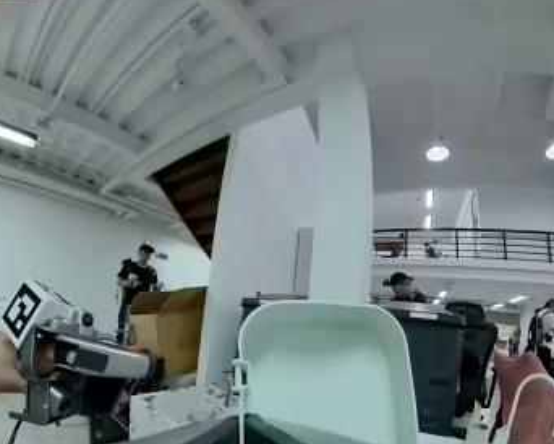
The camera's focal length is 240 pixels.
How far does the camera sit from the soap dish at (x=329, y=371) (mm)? 118 mm
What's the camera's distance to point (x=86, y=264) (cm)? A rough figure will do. 281 cm
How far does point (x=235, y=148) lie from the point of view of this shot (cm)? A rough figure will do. 188 cm
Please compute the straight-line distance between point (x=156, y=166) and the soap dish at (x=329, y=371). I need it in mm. 2674 mm
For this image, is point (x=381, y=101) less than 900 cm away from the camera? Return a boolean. True
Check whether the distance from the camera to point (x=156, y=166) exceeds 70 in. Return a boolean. True
